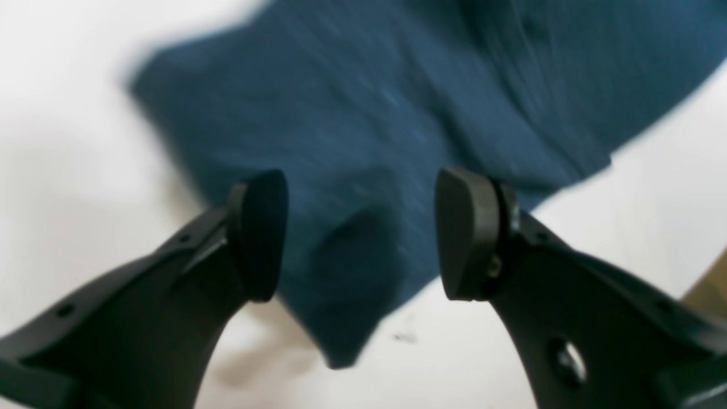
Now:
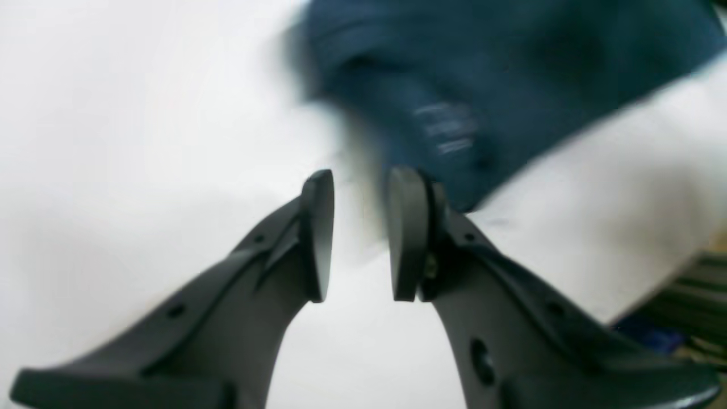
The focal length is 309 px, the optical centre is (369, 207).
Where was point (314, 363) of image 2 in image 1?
out of view
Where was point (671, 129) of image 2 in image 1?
[617, 203]
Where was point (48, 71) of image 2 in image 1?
out of view
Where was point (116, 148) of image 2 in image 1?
out of view
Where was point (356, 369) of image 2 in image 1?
out of view
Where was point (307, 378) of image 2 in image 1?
out of view
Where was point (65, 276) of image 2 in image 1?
out of view
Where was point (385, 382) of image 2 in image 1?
out of view
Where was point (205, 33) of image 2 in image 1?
out of view
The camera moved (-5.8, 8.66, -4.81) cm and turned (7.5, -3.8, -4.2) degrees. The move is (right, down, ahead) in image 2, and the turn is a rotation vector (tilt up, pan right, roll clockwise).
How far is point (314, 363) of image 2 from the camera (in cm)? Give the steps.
In image 1: out of view, so can't triangulate
Depth: about 19.5 cm
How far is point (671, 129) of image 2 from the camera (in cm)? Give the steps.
In image 1: (617, 203)
Lens distortion: small
Without the rotation = (617, 203) rotated by (-7.5, 3.8, 4.2) degrees = (654, 265)
Parallax in y = 265 - 129 = 136 px
Pixels from centre = 265 - 207 = 58 px
Depth = (focal length * move down - pixels from centre * move ahead) / parallax = (309 * 8.66 - 58 * (-4.81)) / 136 = (2675.94 - (-278.98)) / 136 = 2954.92 / 136 = 21.7 cm
